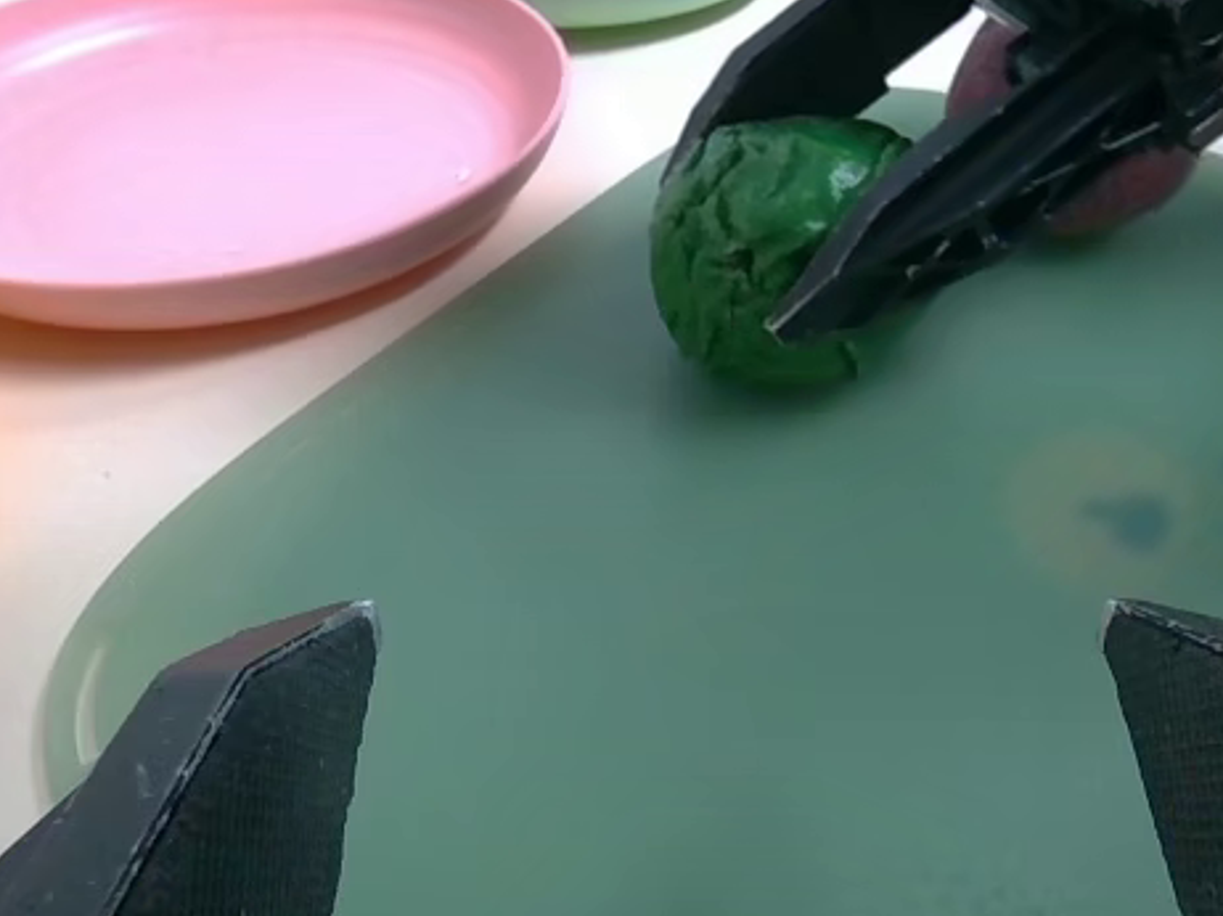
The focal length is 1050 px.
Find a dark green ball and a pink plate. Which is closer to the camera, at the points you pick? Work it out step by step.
Dark green ball: pixel (761, 191), depth: about 20.0 cm
Pink plate: pixel (202, 144), depth: about 31.2 cm
Comparison: 20.0 < 31.2
Answer: dark green ball
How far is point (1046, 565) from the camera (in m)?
0.191
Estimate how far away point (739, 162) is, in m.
0.206
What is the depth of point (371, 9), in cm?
35.6
